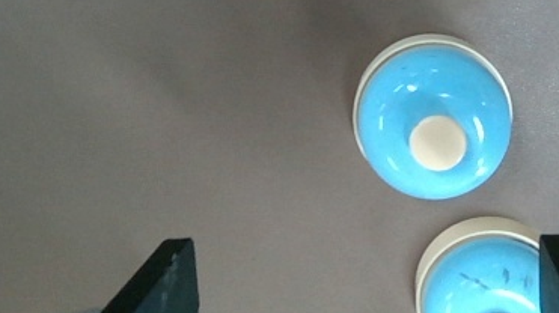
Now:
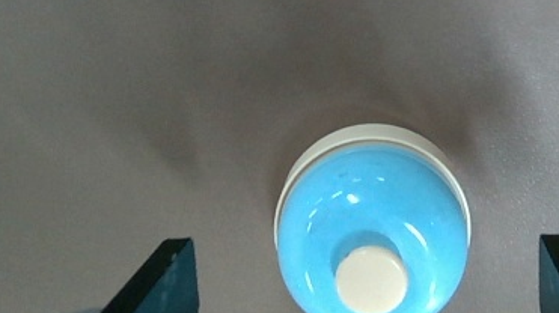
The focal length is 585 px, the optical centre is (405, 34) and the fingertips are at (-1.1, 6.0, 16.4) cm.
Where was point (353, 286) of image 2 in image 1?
[424, 148]
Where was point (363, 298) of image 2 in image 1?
[434, 157]
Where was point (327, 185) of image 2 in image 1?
[391, 82]
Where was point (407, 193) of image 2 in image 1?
[456, 76]
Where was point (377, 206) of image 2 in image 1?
[433, 89]
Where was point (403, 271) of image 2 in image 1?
[461, 132]
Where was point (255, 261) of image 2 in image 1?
[342, 158]
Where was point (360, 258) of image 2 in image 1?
[427, 125]
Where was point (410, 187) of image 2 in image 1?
[458, 72]
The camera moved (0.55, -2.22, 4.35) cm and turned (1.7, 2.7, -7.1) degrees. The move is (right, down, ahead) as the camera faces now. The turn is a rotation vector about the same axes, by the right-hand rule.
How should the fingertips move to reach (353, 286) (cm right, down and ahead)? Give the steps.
Same point in image 1: (424, 148)
Lens distortion: small
Corrected for the turn = (424, 148) rotated by (-1.7, -2.7, 7.1) degrees = (381, 166)
Disparity in y = 166 - 286 = -120 px
Pixels from centre = 166 - 34 = 132 px
Depth = (focal length · move down - pixels from centre · move ahead) / disparity = (585 · (-2.22) - 132 · 4.35) / (-120) = (-1298.7 - 574.2) / (-120) = -1872.9 / (-120) = 15.6 cm
Right of the camera = (x - centre x) · depth / focal length = (353 - 405) · 15.6 / 585 = -1.4 cm
Down from the camera = (y - centre y) · depth / focal length = (286 - 34) · 15.6 / 585 = 6.7 cm
From the fingertips = (right, down, depth) - fingertips = (-1.4, 6.7, 15.6) - (-1.1, 6.0, 16.4) = (-0.3, 0.7, -0.8) cm
If I closed now, would that point be between the fingertips? yes
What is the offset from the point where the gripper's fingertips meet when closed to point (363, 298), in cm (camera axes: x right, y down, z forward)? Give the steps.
Same point in image 1: (434, 157)
Lens distortion: small
Corrected for the turn = (434, 157) rotated by (-1.7, -2.7, 7.1) degrees = (390, 176)
Disparity in y = 176 - 298 = -122 px
Pixels from centre = 176 - 34 = 142 px
Depth = (focal length · move down - pixels from centre · move ahead) / disparity = (585 · (-2.22) - 142 · 4.35) / (-122) = (-1298.7 - 617.7) / (-122) = -1916.4 / (-122) = 15.7 cm
Right of the camera = (x - centre x) · depth / focal length = (363 - 405) · 15.7 / 585 = -1.1 cm
Down from the camera = (y - centre y) · depth / focal length = (298 - 34) · 15.7 / 585 = 7.1 cm
From the fingertips = (right, down, depth) - fingertips = (-1.1, 7.1, 15.7) - (-1.1, 6.0, 16.4) = (0.0, 1.1, -0.7) cm
If I closed now, would that point be between the fingertips? maybe
